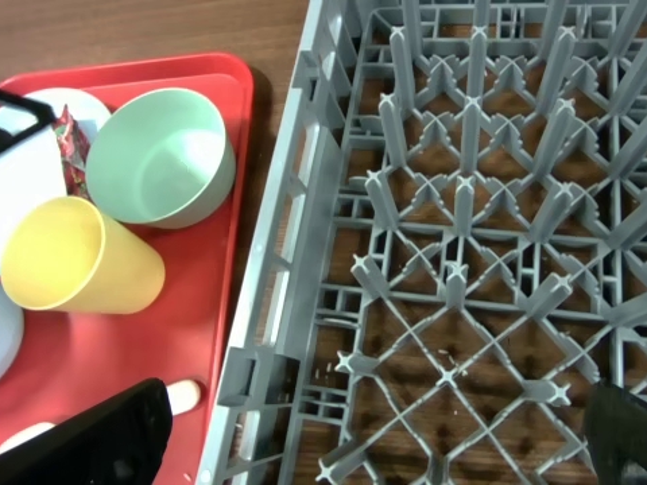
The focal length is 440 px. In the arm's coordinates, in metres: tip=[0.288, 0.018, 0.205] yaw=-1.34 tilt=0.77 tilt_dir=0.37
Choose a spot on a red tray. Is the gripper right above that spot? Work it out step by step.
Red tray: at (89, 354)
Spot straight below the gripper: (420, 396)
Error right in the picture ~ -0.263 m
Error up in the picture ~ 0.028 m
Picture right, in the arm's axes = (cos(yaw), sin(yaw)) = (cos(-1.34), sin(-1.34)) = (0.229, -0.973)
Picture up, in the arm's axes = (-sin(yaw), cos(yaw)) = (0.973, 0.229)
Move = error right * picture right + error up * picture up = -0.263 * (0.229, -0.973) + 0.028 * (0.973, 0.229) = (-0.033, 0.262) m
New position = tip + move = (0.288, 0.018) + (-0.033, 0.262) = (0.255, 0.280) m
Length of the move = sqrt((-0.033)**2 + 0.262**2) = 0.264 m
Lined up (within 0.02 m)? 0.264 >= 0.02, so no
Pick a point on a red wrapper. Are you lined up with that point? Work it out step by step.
Red wrapper: at (74, 143)
Spot straight below the gripper: (420, 396)
Error right in the picture ~ -0.301 m
Error up in the picture ~ 0.208 m
Picture right, in the arm's axes = (cos(yaw), sin(yaw)) = (cos(-1.34), sin(-1.34)) = (0.229, -0.973)
Picture up, in the arm's axes = (-sin(yaw), cos(yaw)) = (0.973, 0.229)
Move = error right * picture right + error up * picture up = -0.301 * (0.229, -0.973) + 0.208 * (0.973, 0.229) = (0.133, 0.341) m
New position = tip + move = (0.288, 0.018) + (0.133, 0.341) = (0.421, 0.359) m
Length of the move = sqrt(0.133**2 + 0.341**2) = 0.366 m
Lined up (within 0.02 m)? 0.366 >= 0.02, so no
